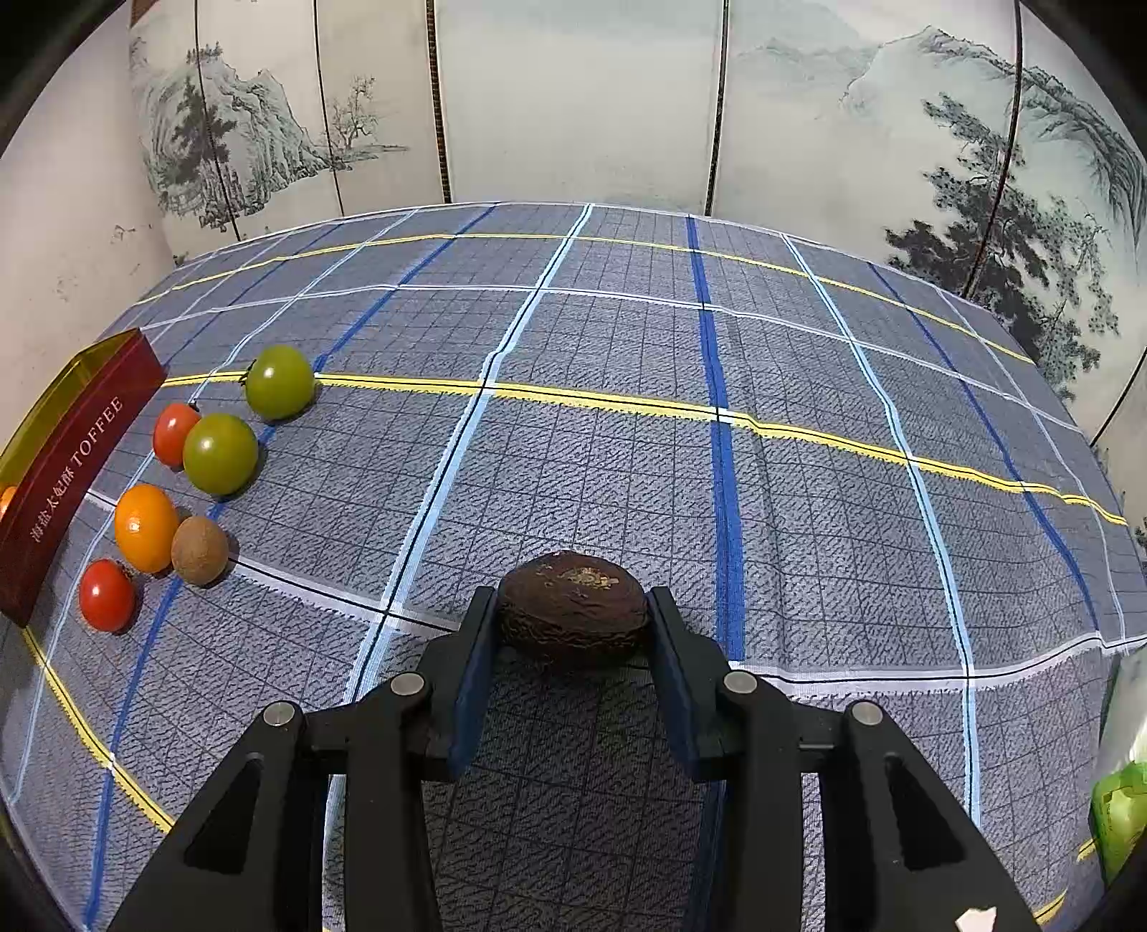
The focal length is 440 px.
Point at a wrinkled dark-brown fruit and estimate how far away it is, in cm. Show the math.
Location: (571, 609)
Edge pixels: (498, 609), (646, 609)
Apparent size = 646 − 498 = 148 px
True size ≈ 3.7 cm
Depth = focal length × true size / apparent size = 440 × 3.7 / 148 = 11.0 cm
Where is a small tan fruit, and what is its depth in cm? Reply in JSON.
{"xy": [201, 545], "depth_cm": 11.9}
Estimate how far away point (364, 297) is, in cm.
26.8
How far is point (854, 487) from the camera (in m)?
0.16
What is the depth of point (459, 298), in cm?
25.6
